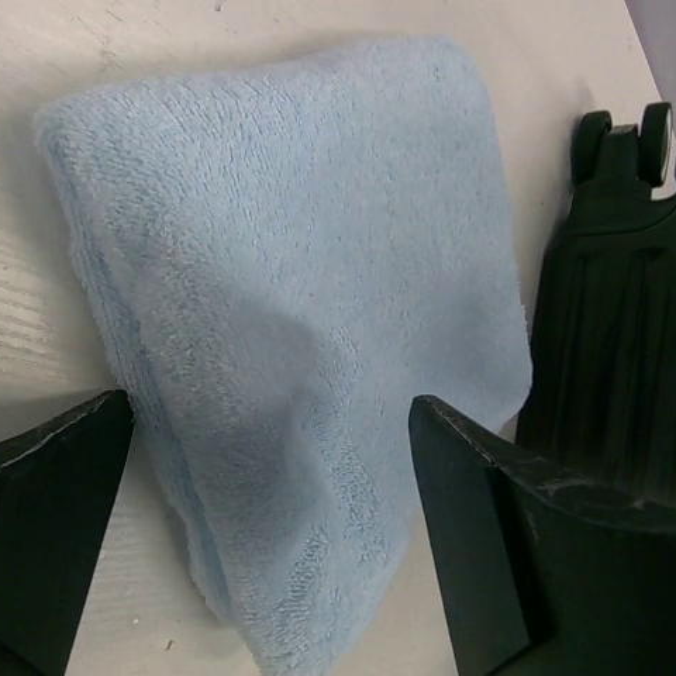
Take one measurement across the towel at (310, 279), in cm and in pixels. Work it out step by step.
Physical span ≈ 16.5 cm
Edge pixels: (246, 70), (398, 562)
Apparent span = sqrt((398 - 246)^2 + (562 - 70)^2) = 515 px
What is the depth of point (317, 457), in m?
0.16
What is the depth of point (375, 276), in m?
0.19
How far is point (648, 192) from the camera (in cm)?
33.4
